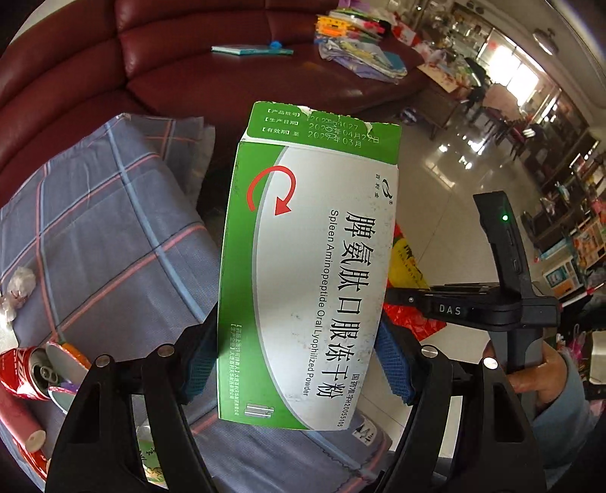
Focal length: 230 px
Do you have the plaid-covered table in sight?

yes

distance camera the book near 250,49
Reply in plain English.

Its depth is about 61.1 centimetres.

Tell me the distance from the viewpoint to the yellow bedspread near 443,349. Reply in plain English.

I can't spot any yellow bedspread.

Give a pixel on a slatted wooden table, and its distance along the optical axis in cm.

I don't see any slatted wooden table in this image.

Camera-to-pixel 188,321 range? Reply in plain English.

It's 18.8 centimetres away.

